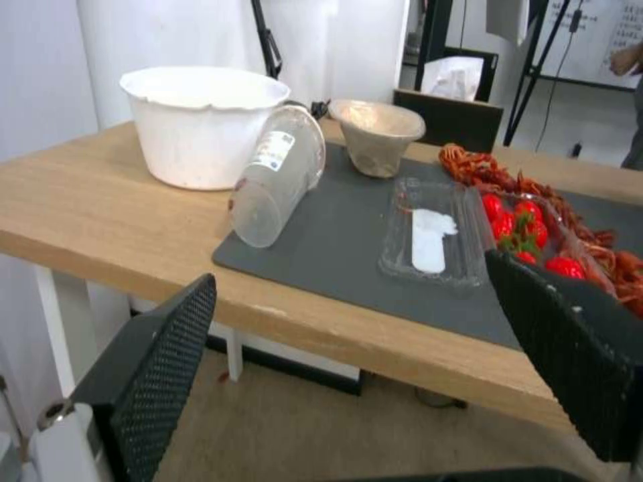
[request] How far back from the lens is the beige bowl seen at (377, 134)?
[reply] 17.9 inches
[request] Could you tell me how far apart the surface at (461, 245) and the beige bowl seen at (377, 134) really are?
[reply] 6.4 inches
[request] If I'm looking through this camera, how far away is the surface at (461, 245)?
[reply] 14.7 inches
